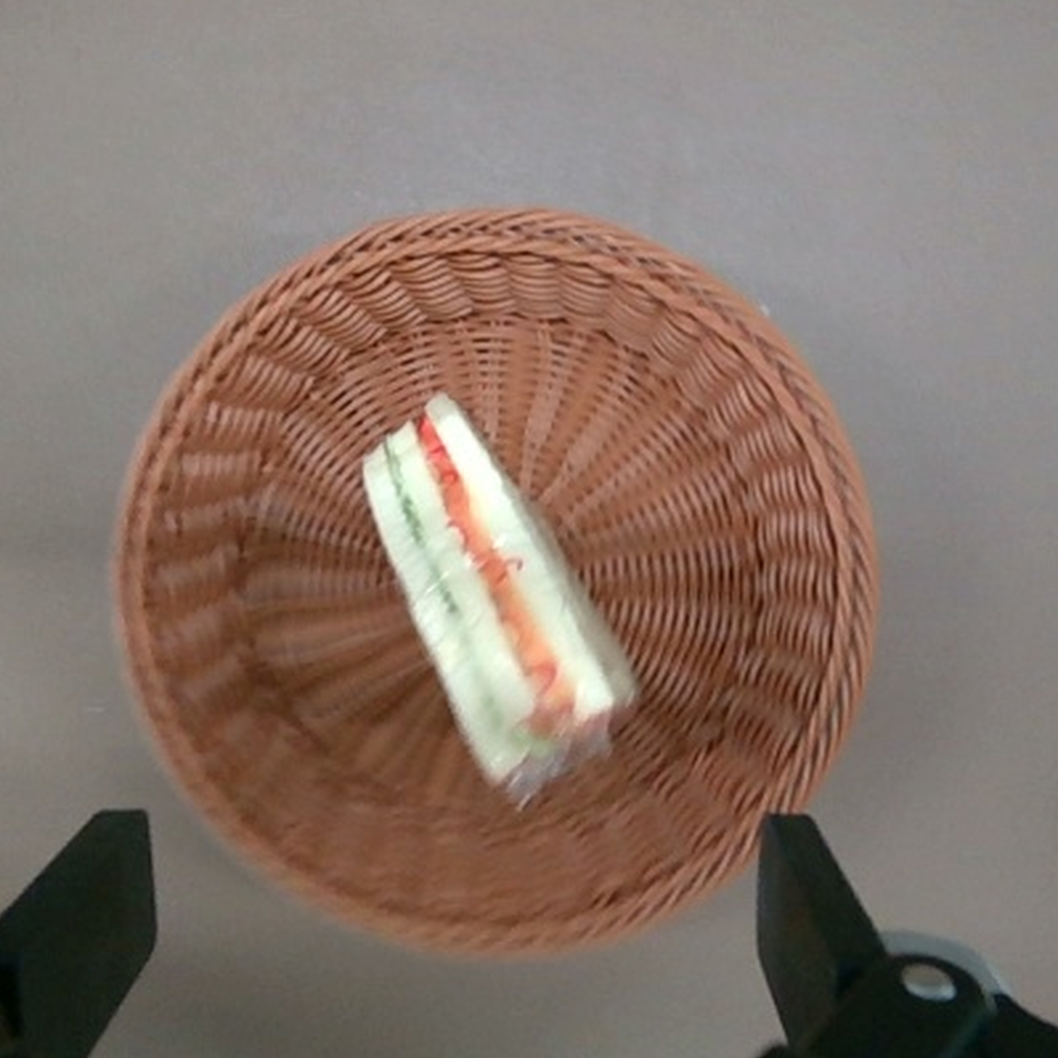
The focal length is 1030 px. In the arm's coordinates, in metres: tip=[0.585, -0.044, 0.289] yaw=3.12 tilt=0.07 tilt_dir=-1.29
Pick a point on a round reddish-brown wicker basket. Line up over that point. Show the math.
Round reddish-brown wicker basket: at (743, 457)
Spot straight below the gripper: (511, 600)
Gap right in the image ≈ 0.092 m
Gap up in the image ≈ 0.041 m
Image right, in the arm's axes = (cos(yaw), sin(yaw)) = (cos(3.12), sin(3.12)) = (-1.000, 0.022)
Image up, in the arm's axes = (-sin(yaw), cos(yaw)) = (-0.022, -1.000)
Move = gap right · image right + gap up · image up = 0.092 · (-1.000, 0.022) + 0.041 · (-0.022, -1.000) = (-0.093, -0.039) m
Goal = tip + move = (0.585, -0.044) + (-0.093, -0.039) = (0.492, -0.083) m
Distance to move = √((-0.093)² + (-0.039)²) = 0.101 m
Lined up before the move (within 0.02 m)? 0.101 ≥ 0.02, so no
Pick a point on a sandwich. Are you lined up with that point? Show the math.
Sandwich: at (489, 608)
Spot straight below the gripper: (511, 600)
Gap right in the image ≈ -0.008 m
Gap up in the image ≈ -0.003 m
Image right, in the arm's axes = (cos(yaw), sin(yaw)) = (cos(3.12), sin(3.12)) = (-1.000, 0.022)
Image up, in the arm's axes = (-sin(yaw), cos(yaw)) = (-0.022, -1.000)
Move = gap right · image right + gap up · image up = -0.008 · (-1.000, 0.022) + (-0.003) · (-0.022, -1.000) = (0.008, 0.003) m
Goal = tip + move = (0.585, -0.044) + (0.008, 0.003) = (0.593, -0.041) m
Distance to move = √(0.008² + 0.003²) = 0.009 m
Lined up (within 0.02 m)? 0.009 < 0.02, so yes
